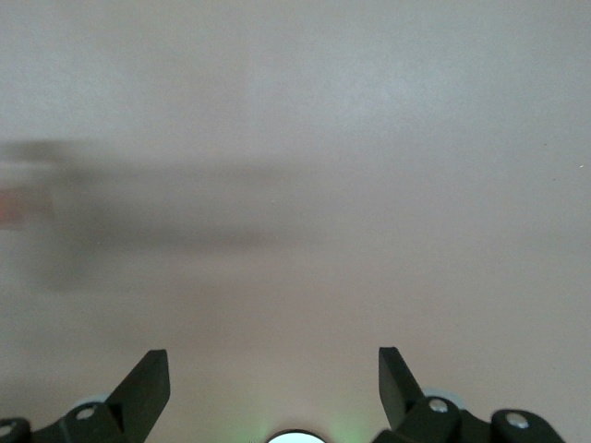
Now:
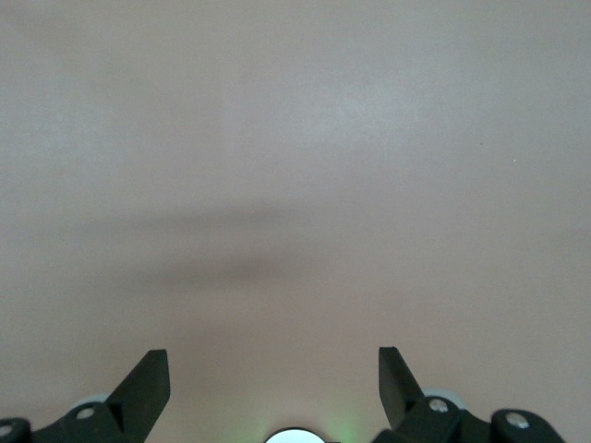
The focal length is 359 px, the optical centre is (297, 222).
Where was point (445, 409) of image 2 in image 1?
on the gripper
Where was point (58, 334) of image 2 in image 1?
[53, 313]
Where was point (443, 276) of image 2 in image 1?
[480, 291]
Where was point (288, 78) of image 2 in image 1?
[330, 48]
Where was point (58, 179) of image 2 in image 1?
[56, 145]
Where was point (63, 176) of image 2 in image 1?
[61, 142]
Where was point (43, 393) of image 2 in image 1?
[36, 371]
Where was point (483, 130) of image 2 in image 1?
[554, 130]
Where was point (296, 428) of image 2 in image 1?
[299, 431]
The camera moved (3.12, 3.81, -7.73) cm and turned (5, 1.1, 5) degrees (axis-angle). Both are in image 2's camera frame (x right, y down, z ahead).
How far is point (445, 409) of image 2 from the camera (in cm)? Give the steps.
Match in image 1: it moves with the camera, so can't triangulate
Estimated depth ~ 10.2 cm
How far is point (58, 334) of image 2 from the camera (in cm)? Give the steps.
Match in image 1: (53, 313)
Lens distortion: small
Corrected for the turn = (53, 313) rotated by (-5, -1.1, -5) degrees = (46, 371)
Shift in y = 371 - 334 = 37 px
Pixels from centre = 371 - 222 = 149 px
Depth = (focal length * move down - pixels from centre * move ahead) / shift = (359 * 3.81 - 149 * (-7.73)) / 37 = (1367.79 - (-1151.77)) / 37 = 2519.56 / 37 = 68.1 cm
